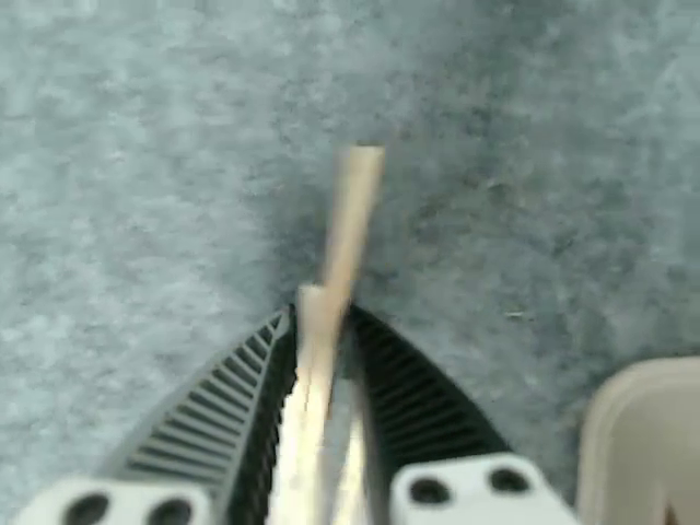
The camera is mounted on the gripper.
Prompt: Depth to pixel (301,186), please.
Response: Depth: 116 mm.

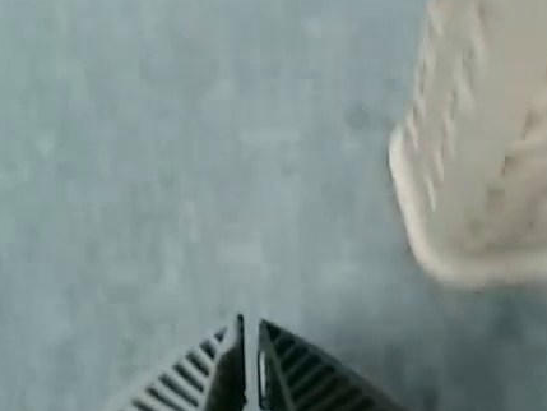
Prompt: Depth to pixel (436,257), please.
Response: Depth: 188 mm.

